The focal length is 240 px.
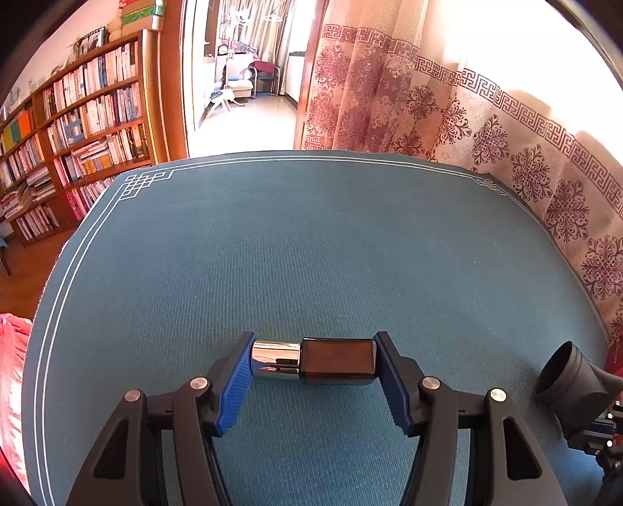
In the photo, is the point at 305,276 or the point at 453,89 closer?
the point at 305,276

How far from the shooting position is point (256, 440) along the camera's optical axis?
0.096 meters

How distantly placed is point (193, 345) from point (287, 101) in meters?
4.252

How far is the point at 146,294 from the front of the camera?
141 mm

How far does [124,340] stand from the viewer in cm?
11.5

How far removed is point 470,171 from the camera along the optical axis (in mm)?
429

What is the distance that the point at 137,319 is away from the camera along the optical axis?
0.417ft

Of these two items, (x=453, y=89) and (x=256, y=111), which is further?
(x=256, y=111)

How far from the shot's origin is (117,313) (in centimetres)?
12.6

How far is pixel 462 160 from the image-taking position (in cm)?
43.4

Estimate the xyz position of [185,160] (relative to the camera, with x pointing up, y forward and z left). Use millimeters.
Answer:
(171, 293, 196)

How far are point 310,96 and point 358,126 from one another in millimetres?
186

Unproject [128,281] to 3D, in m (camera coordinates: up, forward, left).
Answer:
(-0.006, 0.145, 0.146)

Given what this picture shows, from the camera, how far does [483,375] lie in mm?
127

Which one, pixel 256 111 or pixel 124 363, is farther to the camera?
pixel 256 111

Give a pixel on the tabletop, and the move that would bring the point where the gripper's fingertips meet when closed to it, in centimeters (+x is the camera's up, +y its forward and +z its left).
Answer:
(312, 241), offset (6.1, 6.6, 0.2)

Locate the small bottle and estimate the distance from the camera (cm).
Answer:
(313, 359), 10.2 cm

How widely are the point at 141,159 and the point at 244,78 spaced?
10.770 feet
